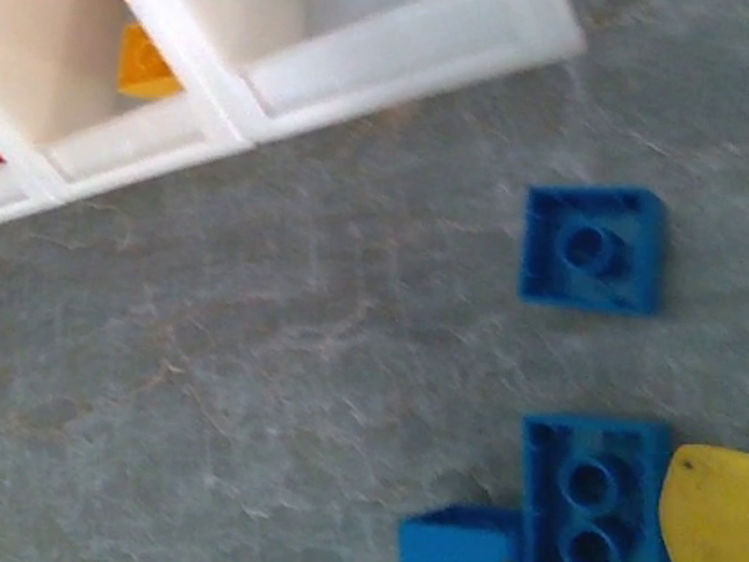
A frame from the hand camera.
If a left-to-right scan line sweeps across the photo, does it pass the gripper after or before the blue lego near (594,239)?
Before
If this photo were flipped upside down, would the blue brick near (594,472) appear above the blue lego near (594,239)?
Yes
Which side should I shove the blue lego near (594,239) from, right or left, so it slides out of the frame across the more distant side edge?
Right
To slide the blue brick near (594,472) toward the centre of the photo, which side of it should I push, right or left?
Right
